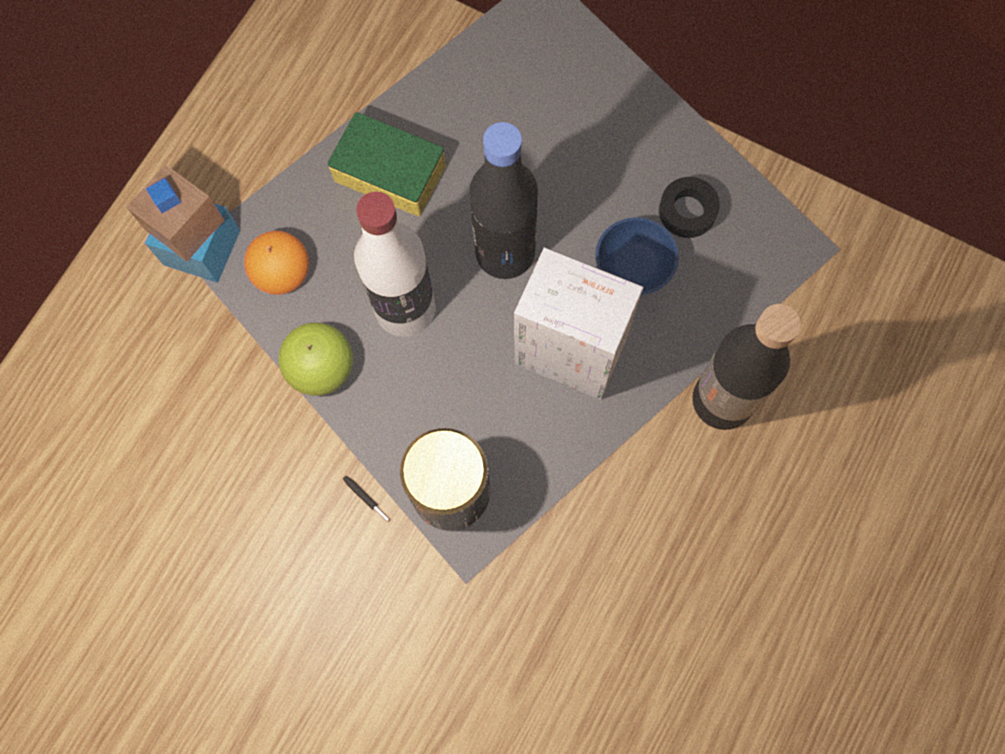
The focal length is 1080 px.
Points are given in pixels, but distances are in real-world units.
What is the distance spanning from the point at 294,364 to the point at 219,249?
15.3cm

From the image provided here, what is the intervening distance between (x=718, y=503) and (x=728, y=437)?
6.3cm

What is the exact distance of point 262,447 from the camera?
40.36 inches

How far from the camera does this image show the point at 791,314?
2.662 ft

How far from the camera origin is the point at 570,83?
1124 millimetres

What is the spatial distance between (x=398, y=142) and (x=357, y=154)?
4.2 centimetres

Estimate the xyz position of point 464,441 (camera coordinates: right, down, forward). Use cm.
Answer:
(-3.2, 5.5, 91.1)

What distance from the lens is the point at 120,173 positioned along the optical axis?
214.0cm

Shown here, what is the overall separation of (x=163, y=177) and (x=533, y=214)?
0.338 metres

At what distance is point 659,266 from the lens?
41.79 inches

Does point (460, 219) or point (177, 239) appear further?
point (460, 219)

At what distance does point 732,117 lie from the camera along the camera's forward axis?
2.157 meters

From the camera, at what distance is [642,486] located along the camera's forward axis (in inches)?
39.79

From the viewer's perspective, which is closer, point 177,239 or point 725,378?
point 725,378

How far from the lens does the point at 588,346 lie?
897 mm

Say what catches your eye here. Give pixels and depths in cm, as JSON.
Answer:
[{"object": "bowl", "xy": [638, 253], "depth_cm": 106.8}, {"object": "sponge", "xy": [387, 162], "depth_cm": 105.9}]

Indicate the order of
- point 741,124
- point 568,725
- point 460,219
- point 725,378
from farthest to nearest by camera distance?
point 741,124 > point 460,219 > point 568,725 > point 725,378

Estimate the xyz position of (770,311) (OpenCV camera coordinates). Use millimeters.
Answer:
(201, -49, 812)
